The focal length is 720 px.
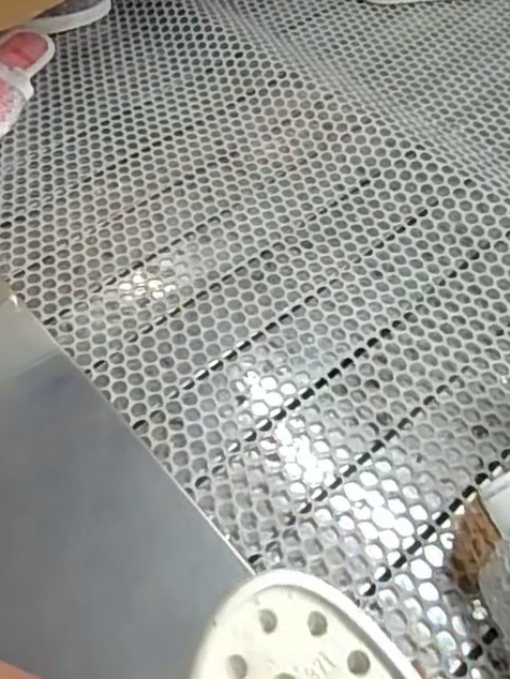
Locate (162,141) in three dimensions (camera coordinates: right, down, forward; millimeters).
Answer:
(-102, -218, 767)

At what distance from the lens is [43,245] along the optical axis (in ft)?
2.157

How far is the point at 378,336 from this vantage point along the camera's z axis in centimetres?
59.9

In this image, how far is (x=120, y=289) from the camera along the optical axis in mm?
630

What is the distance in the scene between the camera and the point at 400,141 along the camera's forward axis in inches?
28.99

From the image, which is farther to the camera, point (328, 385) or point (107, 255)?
point (107, 255)

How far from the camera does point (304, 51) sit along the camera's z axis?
0.856 meters

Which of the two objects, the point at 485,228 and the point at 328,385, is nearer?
the point at 328,385

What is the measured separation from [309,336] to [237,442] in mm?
116

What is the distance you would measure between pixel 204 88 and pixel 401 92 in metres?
0.227

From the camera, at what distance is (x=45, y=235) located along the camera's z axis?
2.196ft

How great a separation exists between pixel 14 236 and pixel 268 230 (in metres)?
0.239

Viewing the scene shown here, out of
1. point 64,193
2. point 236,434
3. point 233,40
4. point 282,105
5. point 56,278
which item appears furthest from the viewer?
point 233,40

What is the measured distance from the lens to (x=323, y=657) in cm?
28.1

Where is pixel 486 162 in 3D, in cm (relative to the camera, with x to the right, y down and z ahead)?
(23.1, -17.9, 71.8)

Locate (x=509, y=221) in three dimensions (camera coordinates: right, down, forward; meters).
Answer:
(0.230, -0.110, 0.659)

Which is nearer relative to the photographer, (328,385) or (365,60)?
(328,385)

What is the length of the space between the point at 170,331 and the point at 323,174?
0.798ft

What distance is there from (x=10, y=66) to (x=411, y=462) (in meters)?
0.616

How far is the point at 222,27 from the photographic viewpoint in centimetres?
88.3

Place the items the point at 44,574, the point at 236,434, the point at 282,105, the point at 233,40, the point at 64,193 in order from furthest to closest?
the point at 233,40
the point at 282,105
the point at 64,193
the point at 236,434
the point at 44,574

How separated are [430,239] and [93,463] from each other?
361 mm

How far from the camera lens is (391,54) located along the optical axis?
0.860 m
